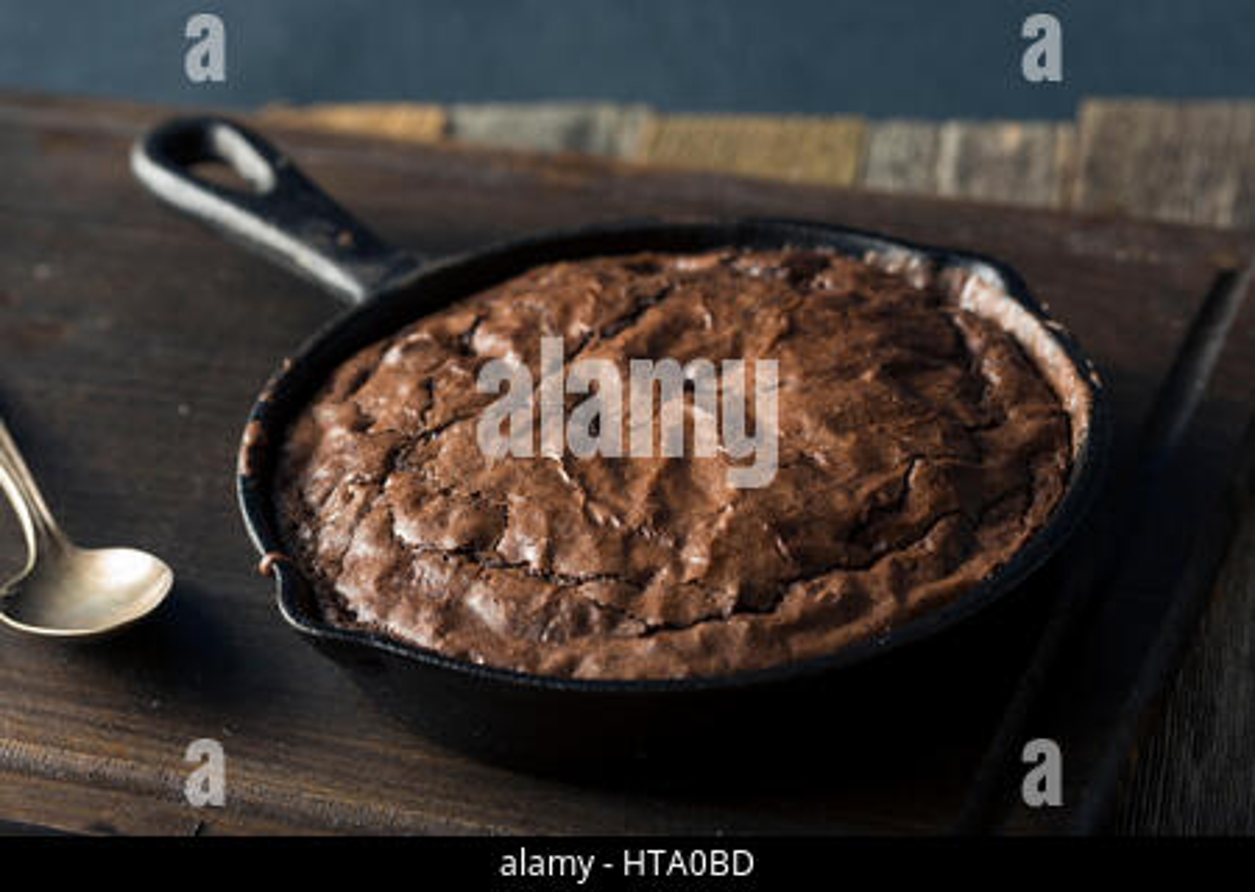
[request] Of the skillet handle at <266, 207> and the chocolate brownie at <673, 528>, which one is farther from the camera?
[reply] The skillet handle.
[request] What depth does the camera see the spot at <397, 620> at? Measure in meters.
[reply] Around 0.522 m.
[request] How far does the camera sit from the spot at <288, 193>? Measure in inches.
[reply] Around 26.1 in.
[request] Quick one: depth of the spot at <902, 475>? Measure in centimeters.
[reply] Around 53.2 cm.
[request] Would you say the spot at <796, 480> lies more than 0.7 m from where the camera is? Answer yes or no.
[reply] No.
